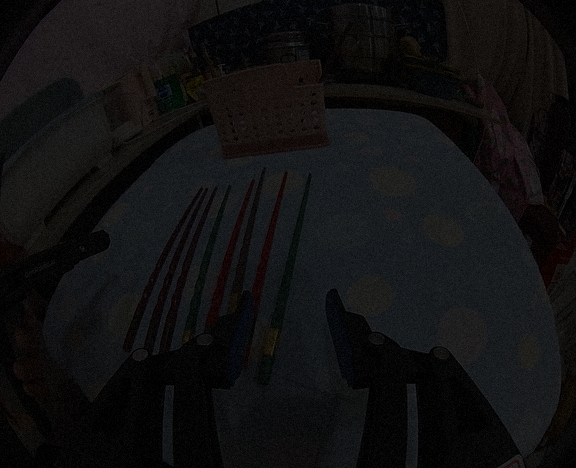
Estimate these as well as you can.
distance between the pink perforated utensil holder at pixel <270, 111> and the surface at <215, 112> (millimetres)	92
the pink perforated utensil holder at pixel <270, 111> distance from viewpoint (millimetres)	297
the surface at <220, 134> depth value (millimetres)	335
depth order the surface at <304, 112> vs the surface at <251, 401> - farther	surface at <304, 112>
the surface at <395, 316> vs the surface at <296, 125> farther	surface at <296, 125>
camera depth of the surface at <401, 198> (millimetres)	226
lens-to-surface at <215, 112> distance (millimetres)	305
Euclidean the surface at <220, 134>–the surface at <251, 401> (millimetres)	372
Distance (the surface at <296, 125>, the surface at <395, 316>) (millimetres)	299
